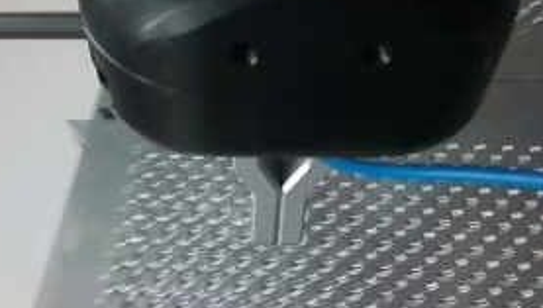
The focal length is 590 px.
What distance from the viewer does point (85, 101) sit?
56.1cm

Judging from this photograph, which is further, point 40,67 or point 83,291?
point 40,67

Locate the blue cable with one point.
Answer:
(477,175)

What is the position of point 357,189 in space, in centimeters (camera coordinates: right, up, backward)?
(6.6, -2.7, -45.8)

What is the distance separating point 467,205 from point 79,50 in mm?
403

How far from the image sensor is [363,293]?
40.9 centimetres

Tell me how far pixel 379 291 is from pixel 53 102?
352mm

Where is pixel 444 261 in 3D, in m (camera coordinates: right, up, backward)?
(0.119, -0.075, -0.418)

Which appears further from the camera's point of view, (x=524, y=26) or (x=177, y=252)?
(x=524, y=26)

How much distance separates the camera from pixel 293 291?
1.356 ft

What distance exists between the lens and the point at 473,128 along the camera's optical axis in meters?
0.483

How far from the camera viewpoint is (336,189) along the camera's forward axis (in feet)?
1.509

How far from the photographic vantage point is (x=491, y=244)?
1.388ft

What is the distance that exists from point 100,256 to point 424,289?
0.778 ft

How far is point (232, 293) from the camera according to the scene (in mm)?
416

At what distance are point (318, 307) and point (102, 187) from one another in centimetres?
20.2

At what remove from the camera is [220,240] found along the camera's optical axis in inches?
17.40

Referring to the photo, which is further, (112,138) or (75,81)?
(75,81)
